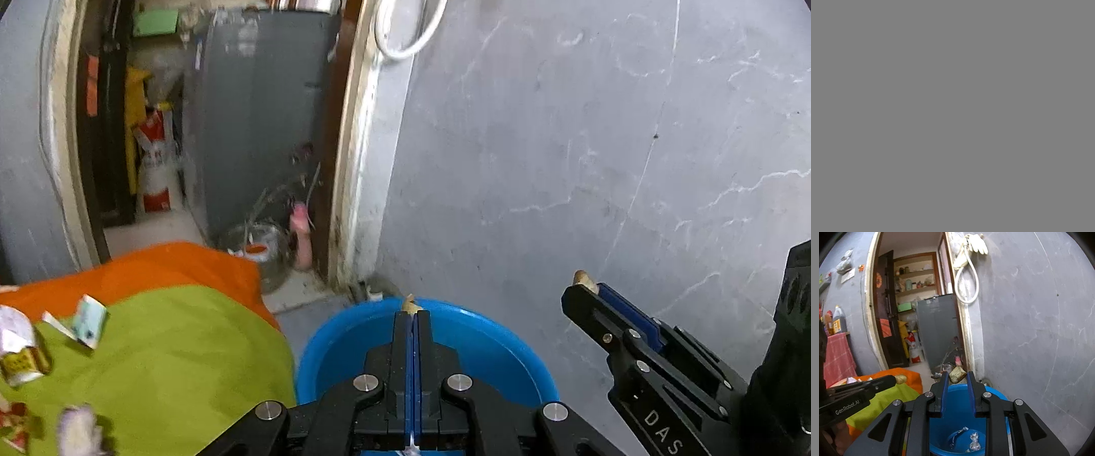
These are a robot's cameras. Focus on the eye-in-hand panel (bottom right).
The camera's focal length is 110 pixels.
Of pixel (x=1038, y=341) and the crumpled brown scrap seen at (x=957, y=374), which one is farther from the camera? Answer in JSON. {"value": "pixel (x=1038, y=341)"}
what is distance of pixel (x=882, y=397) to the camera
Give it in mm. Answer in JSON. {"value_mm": 184}
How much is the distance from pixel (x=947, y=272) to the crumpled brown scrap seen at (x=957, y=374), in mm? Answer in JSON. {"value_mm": 1723}
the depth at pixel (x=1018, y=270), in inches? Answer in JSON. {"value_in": 12.6}
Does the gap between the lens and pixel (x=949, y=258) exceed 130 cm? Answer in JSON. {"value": false}
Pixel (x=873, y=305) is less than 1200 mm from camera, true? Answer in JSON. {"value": true}
